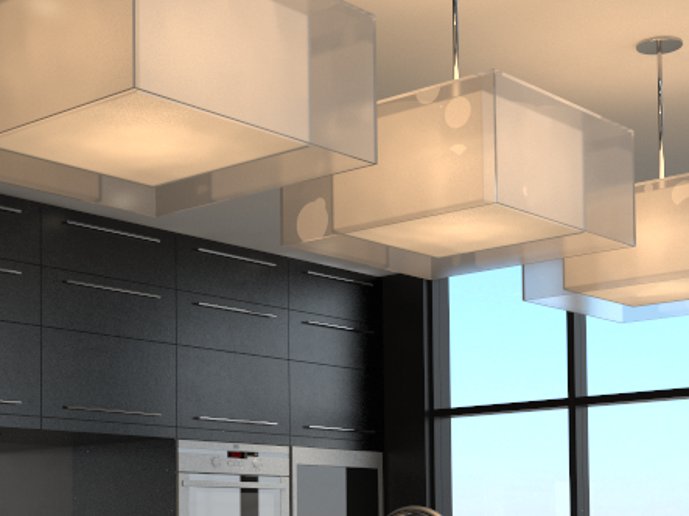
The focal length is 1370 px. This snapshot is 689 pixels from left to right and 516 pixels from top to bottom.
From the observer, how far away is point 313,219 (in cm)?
291

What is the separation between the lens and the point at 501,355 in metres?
6.59

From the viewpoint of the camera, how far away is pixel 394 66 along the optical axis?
3979 millimetres

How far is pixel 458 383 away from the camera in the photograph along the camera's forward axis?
265 inches

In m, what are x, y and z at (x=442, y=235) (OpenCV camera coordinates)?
(0.21, -0.05, 3.03)

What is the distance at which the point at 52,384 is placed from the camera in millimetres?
5256

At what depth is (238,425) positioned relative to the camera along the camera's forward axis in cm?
603

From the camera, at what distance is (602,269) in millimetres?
3547

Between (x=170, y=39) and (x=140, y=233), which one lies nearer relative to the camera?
(x=170, y=39)

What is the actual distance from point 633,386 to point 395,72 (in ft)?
8.57

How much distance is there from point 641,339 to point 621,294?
7.96 feet

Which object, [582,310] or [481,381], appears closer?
[582,310]

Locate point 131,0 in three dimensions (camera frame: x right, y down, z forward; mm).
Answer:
(-296, -350, 1968)

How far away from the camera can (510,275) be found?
662cm

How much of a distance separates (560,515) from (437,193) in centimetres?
384

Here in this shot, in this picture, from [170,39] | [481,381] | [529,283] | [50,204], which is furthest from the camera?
[481,381]

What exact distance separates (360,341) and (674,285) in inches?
127

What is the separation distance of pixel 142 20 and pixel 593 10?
6.21ft

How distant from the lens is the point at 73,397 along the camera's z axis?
5.33m

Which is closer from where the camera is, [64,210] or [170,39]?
[170,39]

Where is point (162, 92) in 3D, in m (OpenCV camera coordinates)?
(-0.26, -0.23, 1.98)

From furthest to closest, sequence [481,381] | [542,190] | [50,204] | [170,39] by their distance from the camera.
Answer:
[481,381]
[50,204]
[542,190]
[170,39]

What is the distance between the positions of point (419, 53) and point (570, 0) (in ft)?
1.61
